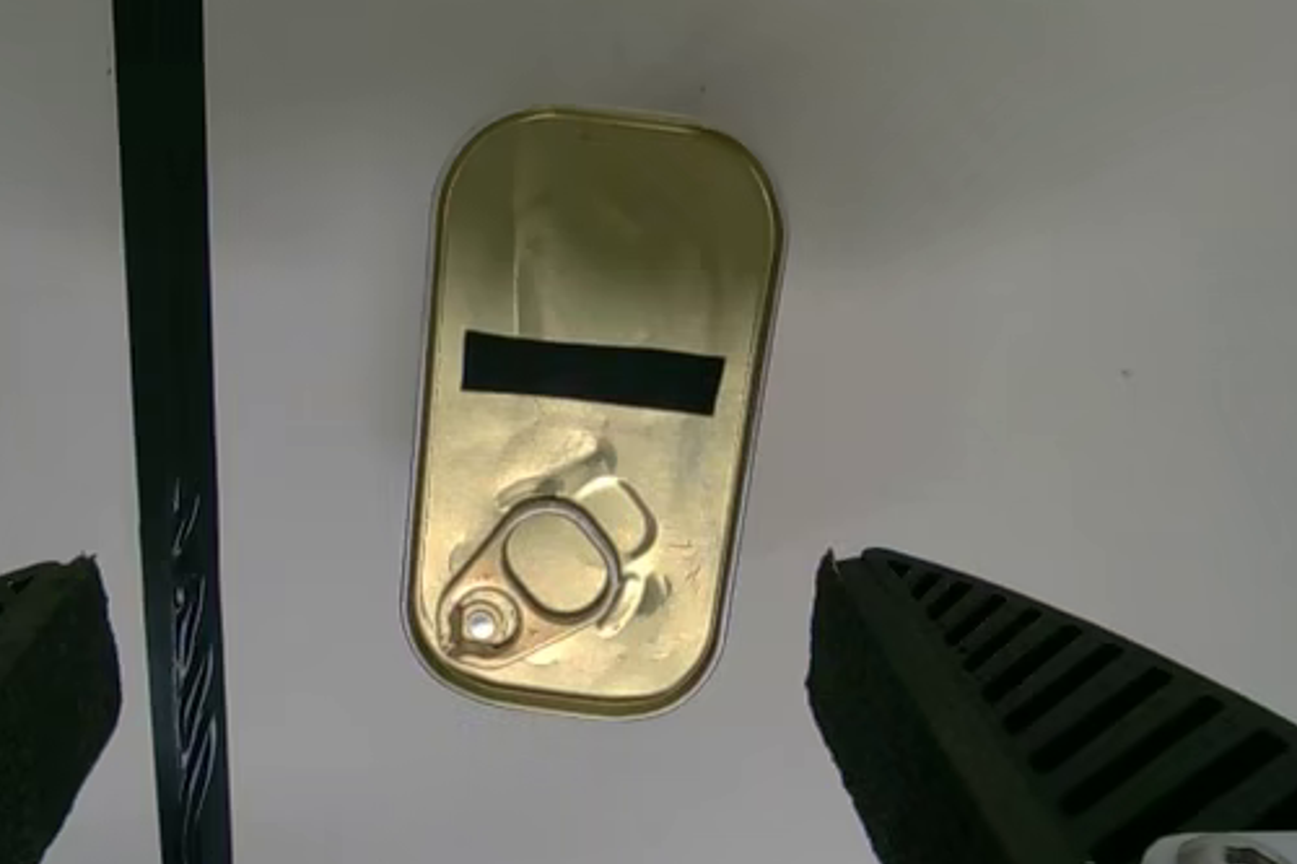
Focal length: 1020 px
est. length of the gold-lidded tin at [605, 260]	10.0 centimeters
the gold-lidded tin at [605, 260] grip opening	5.6 centimeters
